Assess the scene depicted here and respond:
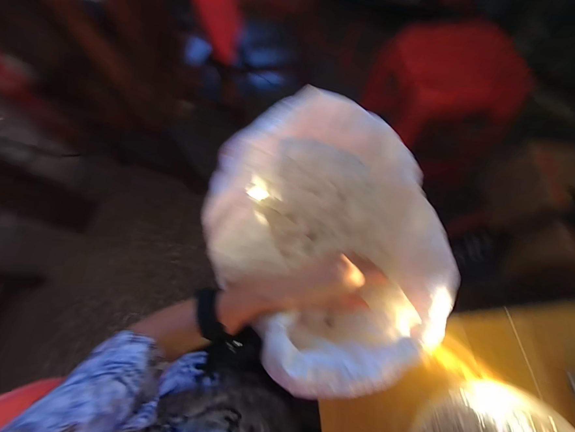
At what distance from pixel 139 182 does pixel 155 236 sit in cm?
22.0

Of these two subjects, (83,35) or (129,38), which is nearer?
(83,35)

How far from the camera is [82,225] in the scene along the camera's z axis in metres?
0.910

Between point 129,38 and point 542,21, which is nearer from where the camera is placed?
point 129,38

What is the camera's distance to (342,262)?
316 millimetres

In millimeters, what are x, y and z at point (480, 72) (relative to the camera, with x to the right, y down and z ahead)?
(496, -366, 635)

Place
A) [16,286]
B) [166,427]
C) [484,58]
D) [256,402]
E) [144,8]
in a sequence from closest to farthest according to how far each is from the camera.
1. [166,427]
2. [256,402]
3. [144,8]
4. [484,58]
5. [16,286]

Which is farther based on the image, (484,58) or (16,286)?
(16,286)

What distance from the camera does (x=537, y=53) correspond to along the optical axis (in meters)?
1.005

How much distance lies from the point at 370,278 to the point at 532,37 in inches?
54.93

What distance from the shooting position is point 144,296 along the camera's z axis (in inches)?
36.26

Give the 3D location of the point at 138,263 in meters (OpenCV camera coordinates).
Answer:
(-0.571, 0.182, 0.946)

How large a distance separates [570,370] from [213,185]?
1.764ft

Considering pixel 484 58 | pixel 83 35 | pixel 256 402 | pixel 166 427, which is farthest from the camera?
pixel 484 58

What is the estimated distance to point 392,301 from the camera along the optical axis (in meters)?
0.331

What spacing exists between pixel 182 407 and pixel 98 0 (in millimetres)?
695

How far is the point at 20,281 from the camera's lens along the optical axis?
828 mm

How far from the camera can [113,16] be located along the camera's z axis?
1.610 feet

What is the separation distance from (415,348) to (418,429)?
14.9 cm

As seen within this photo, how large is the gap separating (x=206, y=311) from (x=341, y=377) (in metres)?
0.174

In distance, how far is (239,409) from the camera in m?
0.355

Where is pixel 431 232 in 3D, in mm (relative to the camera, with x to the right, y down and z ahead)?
(171, 20, 294)

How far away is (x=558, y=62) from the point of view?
0.938 m
